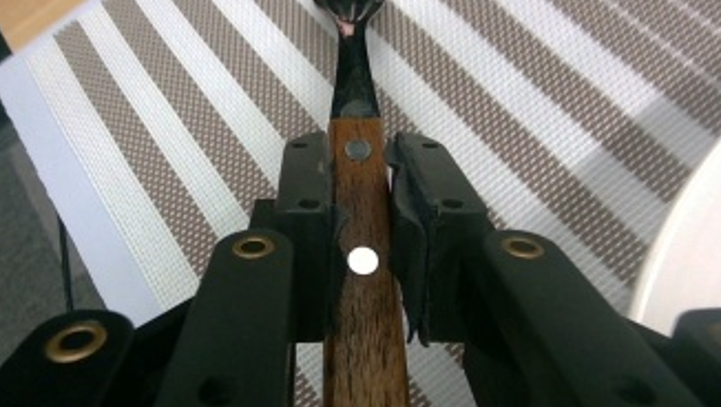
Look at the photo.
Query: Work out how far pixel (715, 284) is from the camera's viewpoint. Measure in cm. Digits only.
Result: 8.8
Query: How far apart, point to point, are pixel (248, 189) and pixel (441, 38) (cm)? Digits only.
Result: 7.4
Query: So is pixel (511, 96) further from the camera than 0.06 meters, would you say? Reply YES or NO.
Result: YES
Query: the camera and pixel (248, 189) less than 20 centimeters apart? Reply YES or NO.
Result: YES
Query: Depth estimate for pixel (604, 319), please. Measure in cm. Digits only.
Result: 6.3
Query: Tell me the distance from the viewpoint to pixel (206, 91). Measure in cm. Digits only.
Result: 15.3
